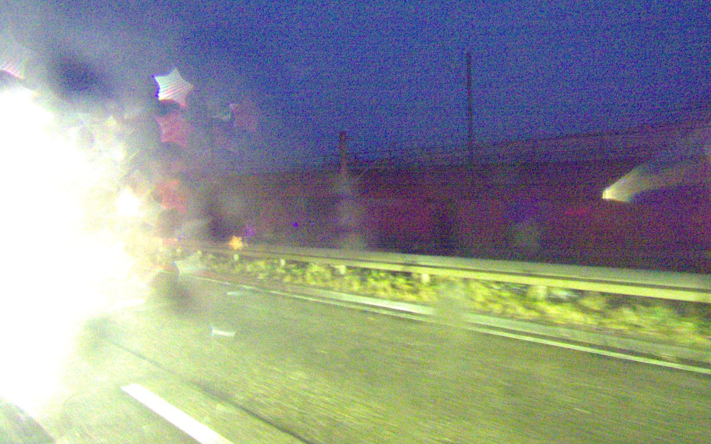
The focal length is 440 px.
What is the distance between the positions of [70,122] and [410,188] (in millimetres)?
14617

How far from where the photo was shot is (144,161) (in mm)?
17867

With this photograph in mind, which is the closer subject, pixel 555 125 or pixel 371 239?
pixel 555 125

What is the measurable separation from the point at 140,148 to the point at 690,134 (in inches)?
929

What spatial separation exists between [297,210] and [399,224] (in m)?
12.7

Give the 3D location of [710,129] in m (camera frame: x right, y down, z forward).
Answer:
(15.52, -3.95, 18.40)

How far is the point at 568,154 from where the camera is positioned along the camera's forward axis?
75.4ft

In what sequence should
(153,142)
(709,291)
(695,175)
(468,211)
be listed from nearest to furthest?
(709,291) < (695,175) < (153,142) < (468,211)

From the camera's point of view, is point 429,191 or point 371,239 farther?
point 371,239

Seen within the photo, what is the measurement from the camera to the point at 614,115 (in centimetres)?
2100

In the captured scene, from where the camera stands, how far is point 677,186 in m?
14.2

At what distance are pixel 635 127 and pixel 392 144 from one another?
12.3 metres

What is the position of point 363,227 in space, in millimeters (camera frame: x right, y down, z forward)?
(669, 426, 34842)

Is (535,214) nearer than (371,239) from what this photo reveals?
Yes

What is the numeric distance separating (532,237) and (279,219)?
18199 mm

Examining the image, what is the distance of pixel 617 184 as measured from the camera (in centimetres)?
1523

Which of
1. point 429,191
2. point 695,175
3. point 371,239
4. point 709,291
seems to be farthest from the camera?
point 371,239

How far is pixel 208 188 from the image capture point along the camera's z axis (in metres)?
35.4

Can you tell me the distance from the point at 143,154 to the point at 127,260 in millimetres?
5410

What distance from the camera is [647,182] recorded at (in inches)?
548

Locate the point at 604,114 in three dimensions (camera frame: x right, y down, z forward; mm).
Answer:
(12412, -5207, 21229)

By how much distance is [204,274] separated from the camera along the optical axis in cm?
1076

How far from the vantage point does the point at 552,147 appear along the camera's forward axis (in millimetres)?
23542
